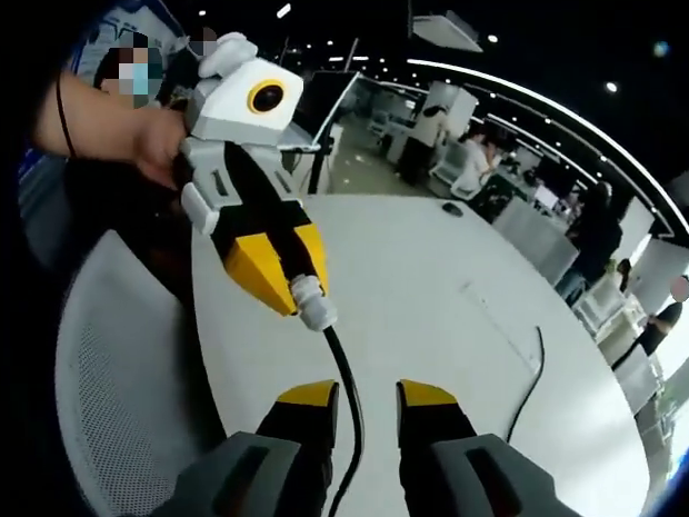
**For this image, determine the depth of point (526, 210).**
~876 mm

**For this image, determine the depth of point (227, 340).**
~292 mm

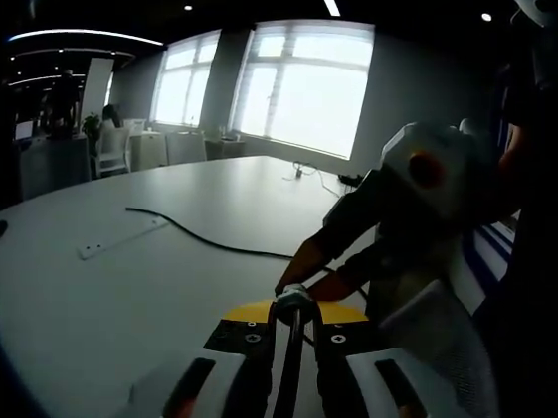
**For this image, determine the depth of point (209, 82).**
~2856 mm

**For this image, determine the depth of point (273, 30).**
~2234 mm

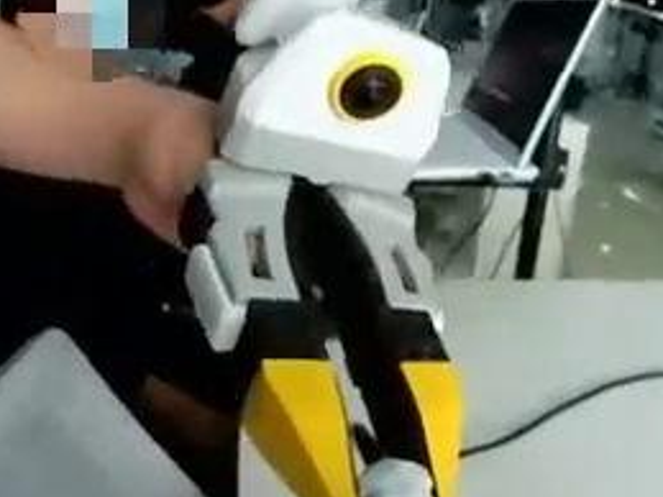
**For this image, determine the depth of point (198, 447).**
~650 mm

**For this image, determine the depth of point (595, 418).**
~432 mm

